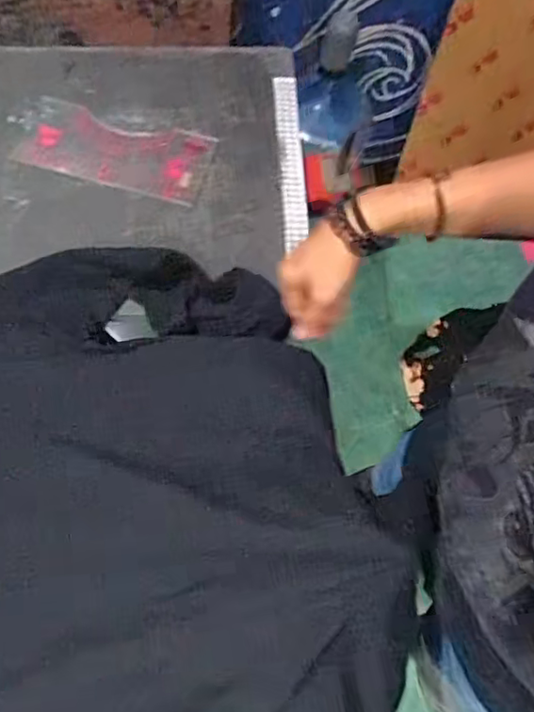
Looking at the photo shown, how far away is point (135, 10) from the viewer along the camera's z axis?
1.295m

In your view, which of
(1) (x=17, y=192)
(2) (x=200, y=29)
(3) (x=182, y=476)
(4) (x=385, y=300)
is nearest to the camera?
(3) (x=182, y=476)

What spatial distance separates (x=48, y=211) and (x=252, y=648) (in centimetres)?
56.9

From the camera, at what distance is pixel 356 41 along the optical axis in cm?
145.9

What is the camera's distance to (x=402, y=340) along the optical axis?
1.729 metres

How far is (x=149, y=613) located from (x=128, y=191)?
0.508m

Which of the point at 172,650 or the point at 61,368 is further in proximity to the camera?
the point at 61,368

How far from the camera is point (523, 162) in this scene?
1.637 feet

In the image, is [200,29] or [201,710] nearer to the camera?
[201,710]

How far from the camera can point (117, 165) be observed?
762 millimetres

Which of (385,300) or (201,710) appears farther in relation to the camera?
(385,300)

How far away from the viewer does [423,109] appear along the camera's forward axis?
1656 millimetres

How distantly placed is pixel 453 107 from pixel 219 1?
2.247 feet

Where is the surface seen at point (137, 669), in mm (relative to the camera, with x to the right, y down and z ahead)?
(-117, 277, 493)

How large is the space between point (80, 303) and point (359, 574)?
0.402 metres

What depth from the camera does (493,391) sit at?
1.245 feet

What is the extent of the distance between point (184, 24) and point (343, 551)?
4.123ft

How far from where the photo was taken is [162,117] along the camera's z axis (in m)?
0.814

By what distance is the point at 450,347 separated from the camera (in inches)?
69.64

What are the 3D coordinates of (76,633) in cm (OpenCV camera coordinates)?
(-17.4, 25.2, 49.9)

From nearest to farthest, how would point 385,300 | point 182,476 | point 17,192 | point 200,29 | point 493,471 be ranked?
point 493,471
point 182,476
point 17,192
point 200,29
point 385,300

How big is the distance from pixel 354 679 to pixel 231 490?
19.8 centimetres

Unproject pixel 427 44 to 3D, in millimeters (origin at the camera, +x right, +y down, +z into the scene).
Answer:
(372, -758, 1548)
